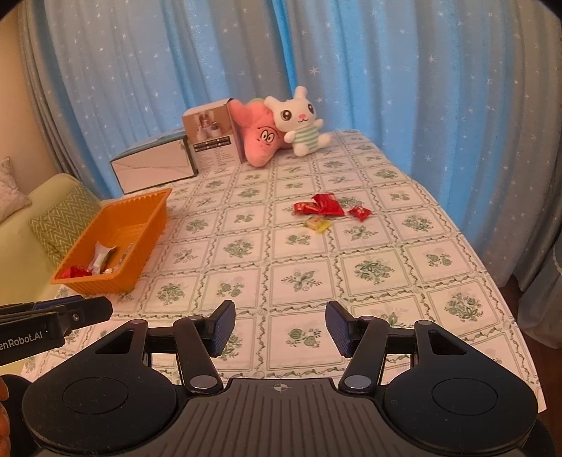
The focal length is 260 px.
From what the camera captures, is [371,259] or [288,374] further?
[371,259]

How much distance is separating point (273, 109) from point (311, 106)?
0.334 ft

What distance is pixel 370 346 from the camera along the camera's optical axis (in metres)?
0.07

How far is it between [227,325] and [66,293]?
0.54m

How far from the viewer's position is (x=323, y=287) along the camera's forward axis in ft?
1.12

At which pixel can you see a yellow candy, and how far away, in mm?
(318,224), 430 mm

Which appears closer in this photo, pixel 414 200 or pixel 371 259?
pixel 371 259

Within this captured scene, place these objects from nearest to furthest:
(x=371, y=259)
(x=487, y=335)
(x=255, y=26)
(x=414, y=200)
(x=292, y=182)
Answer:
(x=487, y=335) < (x=371, y=259) < (x=414, y=200) < (x=292, y=182) < (x=255, y=26)

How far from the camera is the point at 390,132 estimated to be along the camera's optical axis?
2.734 feet

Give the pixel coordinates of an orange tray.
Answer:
(154,210)

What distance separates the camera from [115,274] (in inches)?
13.26

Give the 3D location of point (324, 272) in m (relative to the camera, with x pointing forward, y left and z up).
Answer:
(0.359, -0.062, -0.040)

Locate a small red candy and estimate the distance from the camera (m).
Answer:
(358,212), 0.427 m

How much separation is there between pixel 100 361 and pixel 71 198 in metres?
1.50

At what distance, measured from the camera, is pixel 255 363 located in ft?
0.89

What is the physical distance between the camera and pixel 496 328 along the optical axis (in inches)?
8.81

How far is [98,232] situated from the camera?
0.51 meters

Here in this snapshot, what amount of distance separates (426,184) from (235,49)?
34.31 inches

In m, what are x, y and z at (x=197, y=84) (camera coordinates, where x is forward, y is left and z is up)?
(0.878, 0.328, 0.634)

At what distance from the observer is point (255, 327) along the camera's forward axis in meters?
0.31
